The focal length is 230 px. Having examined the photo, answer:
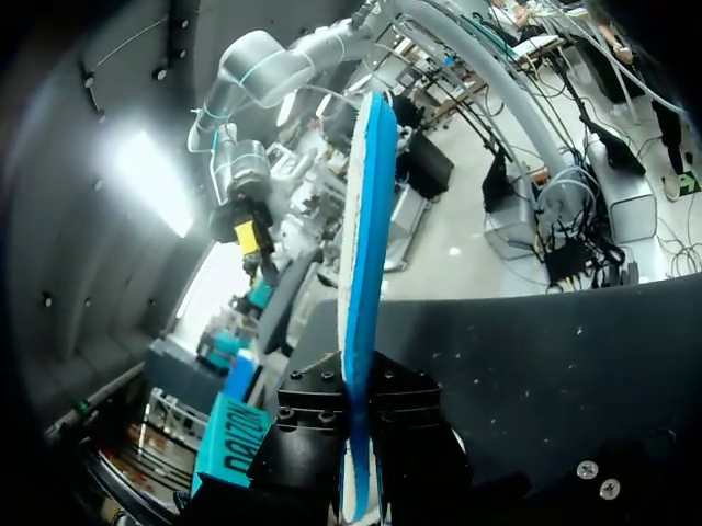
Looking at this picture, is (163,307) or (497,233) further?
(163,307)

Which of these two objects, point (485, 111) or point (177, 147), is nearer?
point (485, 111)

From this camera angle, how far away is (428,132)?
3.399m

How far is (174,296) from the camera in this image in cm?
411.5

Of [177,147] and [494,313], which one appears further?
[177,147]

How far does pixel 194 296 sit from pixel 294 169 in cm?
449.8

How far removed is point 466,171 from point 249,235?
2.117m

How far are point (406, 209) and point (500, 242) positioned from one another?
117.2 cm

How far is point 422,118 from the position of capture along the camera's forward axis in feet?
10.084

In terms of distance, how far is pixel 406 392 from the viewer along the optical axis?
0.240 feet

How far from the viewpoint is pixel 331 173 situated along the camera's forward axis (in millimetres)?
1966

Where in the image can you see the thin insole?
[366, 220]

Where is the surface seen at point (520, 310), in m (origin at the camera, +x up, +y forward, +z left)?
(-0.038, 0.176, -0.152)

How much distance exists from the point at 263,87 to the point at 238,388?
1.469 meters

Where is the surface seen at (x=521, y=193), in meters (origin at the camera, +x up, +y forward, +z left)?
(0.316, 0.746, -0.673)

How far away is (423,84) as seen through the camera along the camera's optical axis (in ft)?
8.751

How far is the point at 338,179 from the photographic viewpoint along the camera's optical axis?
2.008 m

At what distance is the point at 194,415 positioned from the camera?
2565mm
